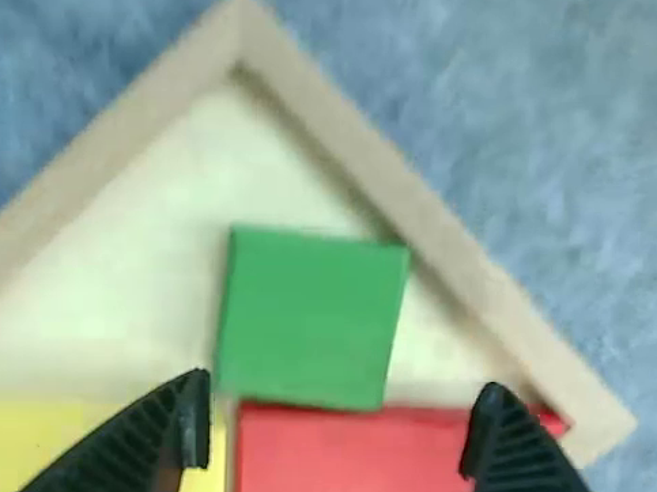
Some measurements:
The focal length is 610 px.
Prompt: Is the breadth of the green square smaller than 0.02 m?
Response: nope

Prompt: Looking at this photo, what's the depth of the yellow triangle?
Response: I'd estimate 0.13 m.

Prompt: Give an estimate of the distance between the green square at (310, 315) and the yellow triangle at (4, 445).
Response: ~0.07 m

